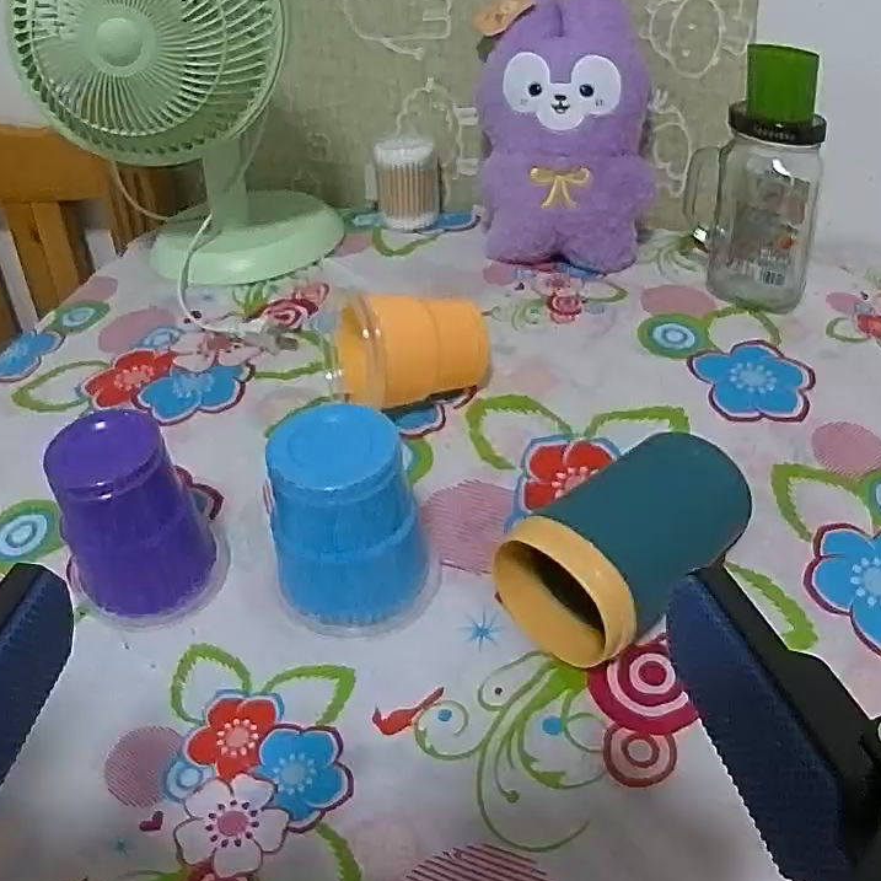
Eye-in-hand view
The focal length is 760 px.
Input: Sliding the green fan at (157, 50) straight sideways in the image until it meets the purple plush at (564, 137), which direction would it travel: right or left?
Output: right
Input: If this picture were projected onto a translucent screen, which side would the green fan at (157, 50) be on for someone watching from behind it: left or right?
Output: right
Input: If told to leave out the wider object, which of the purple plush at (564, 137) or the orange cup at (417, 348) would you keep?
Output: the orange cup
Input: Would a small pan to the left move the teal cup at (626, 548) closer to the edge of the picture?
Output: yes
Input: For an arm entering from the right edge of the camera's view, which of the purple plush at (564, 137) or the orange cup at (417, 348) is first in line?
Output: the purple plush
Input: If the image is revealed gradually from the bottom up, which of the orange cup at (417, 348) or the green fan at (157, 50) appears first?
Output: the orange cup
